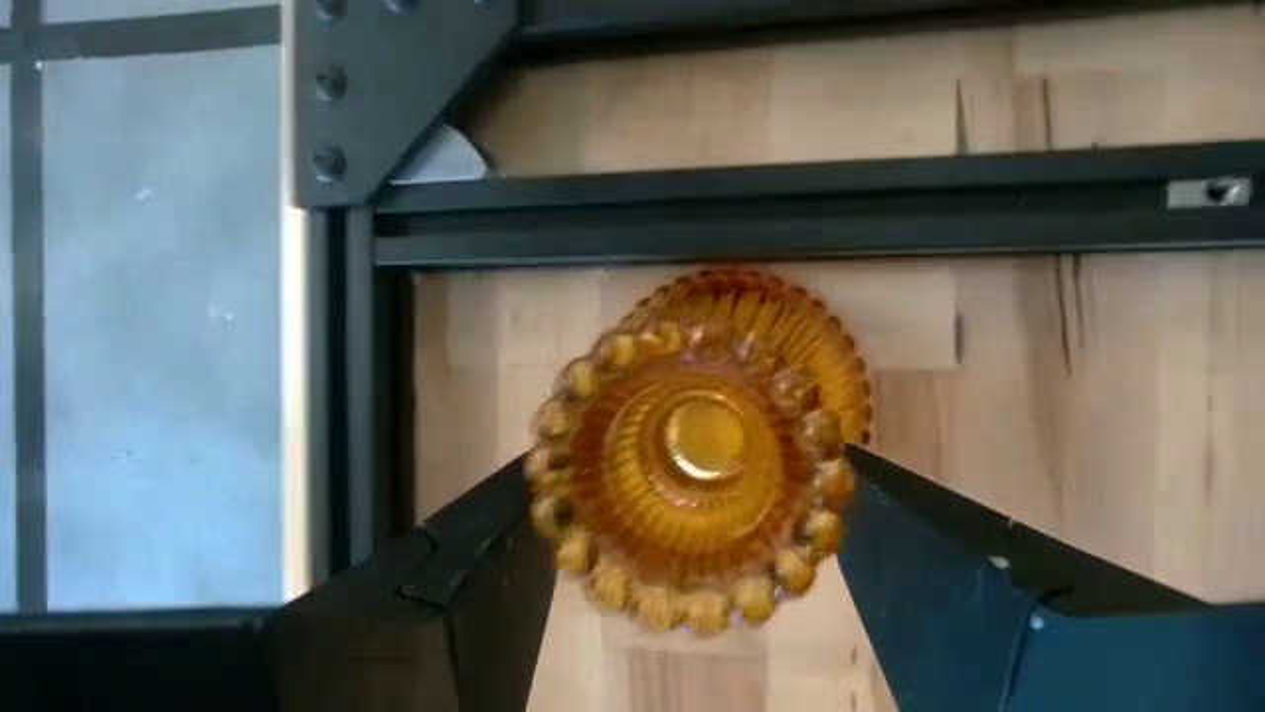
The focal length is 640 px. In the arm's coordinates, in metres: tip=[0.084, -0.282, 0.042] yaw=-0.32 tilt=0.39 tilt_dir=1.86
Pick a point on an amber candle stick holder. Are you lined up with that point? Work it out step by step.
Amber candle stick holder: at (696, 445)
Going straight down, the gripper lands at: (707, 465)
Gap right in the picture ≈ 0.001 m
Gap up in the picture ≈ 0.007 m
Picture right, in the arm's axes = (cos(yaw), sin(yaw)) = (cos(-0.32), sin(-0.32)) = (0.949, -0.315)
Picture up, in the arm's axes = (-sin(yaw), cos(yaw)) = (0.315, 0.949)
Move = gap right × picture right + gap up × picture up = 0.001 × (0.949, -0.315) + 0.007 × (0.315, 0.949) = (0.003, 0.006) m
Goal = tip + move = (0.084, -0.282) + (0.003, 0.006) = (0.087, -0.276) m
Length of the move = √(0.003² + 0.006²) = 0.007 m
Lined up (within 0.02 m)? 0.007 < 0.02, so yes
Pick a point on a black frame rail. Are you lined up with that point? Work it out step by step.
Black frame rail: at (793, 198)
Going straight down, the gripper lands at: (707, 465)
Gap right in the picture ≈ 0.014 m
Gap up in the picture ≈ 0.054 m
Picture right, in the arm's axes = (cos(yaw), sin(yaw)) = (cos(-0.32), sin(-0.32)) = (0.949, -0.315)
Picture up, in the arm's axes = (-sin(yaw), cos(yaw)) = (0.315, 0.949)
Move = gap right × picture right + gap up × picture up = 0.014 × (0.949, -0.315) + 0.054 × (0.315, 0.949) = (0.030, 0.047) m
Goal = tip + move = (0.084, -0.282) + (0.030, 0.047) = (0.114, -0.235) m
Length of the move = √(0.030² + 0.047²) = 0.056 m
Lined up (within 0.02 m)? 0.056 ≥ 0.02, so no
